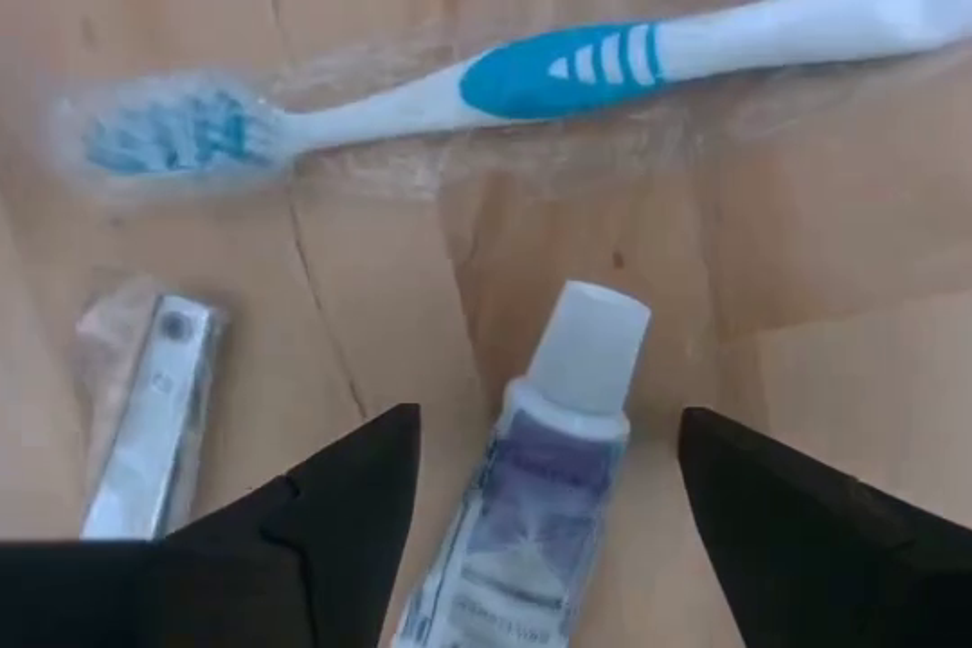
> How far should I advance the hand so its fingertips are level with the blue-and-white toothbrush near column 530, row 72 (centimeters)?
0.7 cm
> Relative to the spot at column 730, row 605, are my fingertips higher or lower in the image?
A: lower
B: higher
B
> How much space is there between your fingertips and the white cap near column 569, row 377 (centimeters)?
1.3 cm
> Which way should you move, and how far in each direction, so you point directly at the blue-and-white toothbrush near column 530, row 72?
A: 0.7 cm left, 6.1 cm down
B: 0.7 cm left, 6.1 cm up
B
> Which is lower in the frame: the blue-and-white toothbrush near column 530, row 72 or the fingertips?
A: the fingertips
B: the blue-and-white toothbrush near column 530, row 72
A
